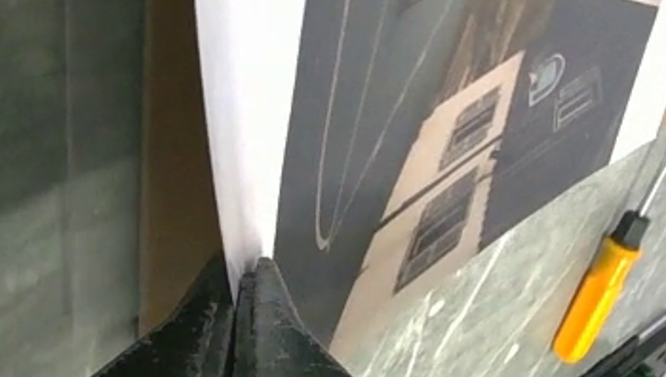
The nearer to the camera, of pixel x=78, y=40 and pixel x=105, y=288, is pixel x=78, y=40.
The depth of pixel x=46, y=103 is 5.7in.
Looking at pixel x=153, y=225 and pixel x=550, y=50, what sits nearer the lens is pixel x=153, y=225.
Of the pair pixel x=97, y=0 and pixel x=99, y=326, the one farther out is pixel x=99, y=326.
